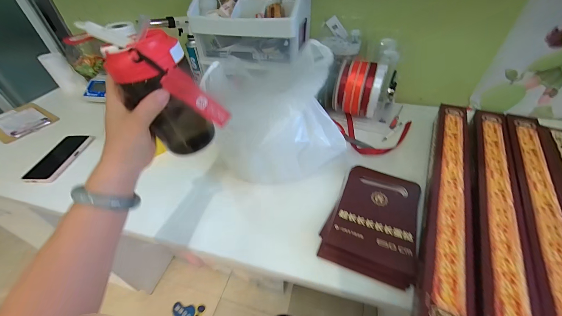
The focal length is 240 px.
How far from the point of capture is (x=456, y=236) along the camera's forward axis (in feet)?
1.21

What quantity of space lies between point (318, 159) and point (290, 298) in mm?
823

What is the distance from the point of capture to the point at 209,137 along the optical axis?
364mm

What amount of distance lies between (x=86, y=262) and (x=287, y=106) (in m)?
0.34

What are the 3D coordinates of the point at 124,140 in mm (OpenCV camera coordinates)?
(-181, -21, 277)

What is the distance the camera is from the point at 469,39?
0.62 metres

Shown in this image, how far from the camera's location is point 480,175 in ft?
1.50

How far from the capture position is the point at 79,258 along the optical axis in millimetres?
275

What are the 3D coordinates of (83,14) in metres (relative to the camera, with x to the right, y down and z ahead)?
(-0.845, -0.611, 1.022)

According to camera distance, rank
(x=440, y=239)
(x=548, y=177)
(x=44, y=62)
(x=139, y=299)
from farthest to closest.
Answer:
1. (x=139, y=299)
2. (x=44, y=62)
3. (x=548, y=177)
4. (x=440, y=239)

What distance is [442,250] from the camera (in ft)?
1.16

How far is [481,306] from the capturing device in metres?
0.30

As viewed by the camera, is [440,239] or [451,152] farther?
[451,152]

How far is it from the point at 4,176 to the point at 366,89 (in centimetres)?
118.7

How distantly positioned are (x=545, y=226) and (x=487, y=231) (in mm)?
89

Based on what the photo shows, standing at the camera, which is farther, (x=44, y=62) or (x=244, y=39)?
(x=44, y=62)

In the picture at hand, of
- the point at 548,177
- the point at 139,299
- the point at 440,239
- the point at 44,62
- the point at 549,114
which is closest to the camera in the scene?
the point at 440,239

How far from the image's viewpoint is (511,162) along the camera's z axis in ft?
1.55

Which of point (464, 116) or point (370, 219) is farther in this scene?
point (464, 116)

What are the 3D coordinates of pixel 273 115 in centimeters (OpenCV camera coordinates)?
(-1.3, -7.4, 41.5)

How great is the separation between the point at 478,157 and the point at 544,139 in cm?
16.5

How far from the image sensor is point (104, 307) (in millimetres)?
933

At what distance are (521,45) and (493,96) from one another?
0.460ft
